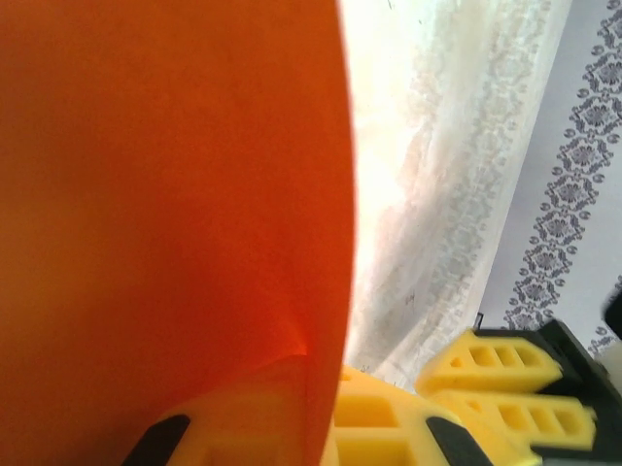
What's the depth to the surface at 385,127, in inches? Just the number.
4.9
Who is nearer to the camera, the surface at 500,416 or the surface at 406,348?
surface at 500,416
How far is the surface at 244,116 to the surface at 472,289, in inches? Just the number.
18.0
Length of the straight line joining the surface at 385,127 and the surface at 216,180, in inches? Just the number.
2.7
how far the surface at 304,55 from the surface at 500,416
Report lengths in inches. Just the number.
5.3
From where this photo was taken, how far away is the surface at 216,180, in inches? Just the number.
3.0
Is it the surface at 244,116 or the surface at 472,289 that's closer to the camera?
surface at 244,116
